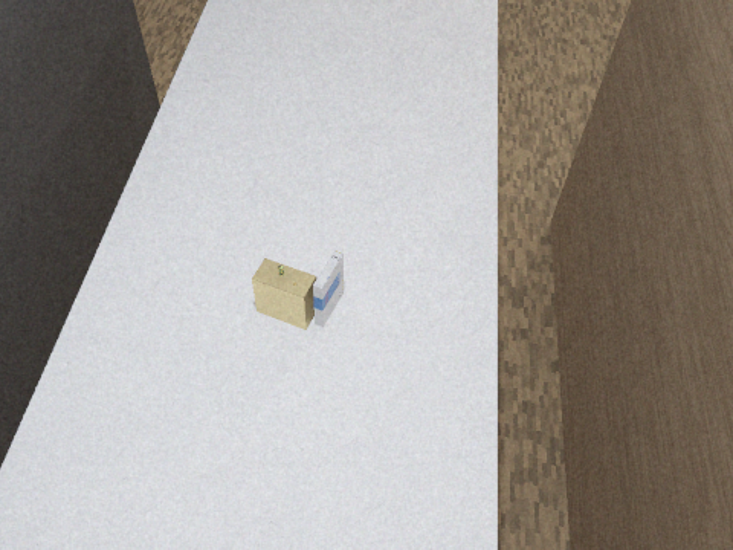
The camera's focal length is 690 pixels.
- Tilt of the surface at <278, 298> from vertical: 0°
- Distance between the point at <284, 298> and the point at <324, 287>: 1.9 in
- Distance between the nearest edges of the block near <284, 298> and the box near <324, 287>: 0.2 in
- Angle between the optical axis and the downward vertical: 37°
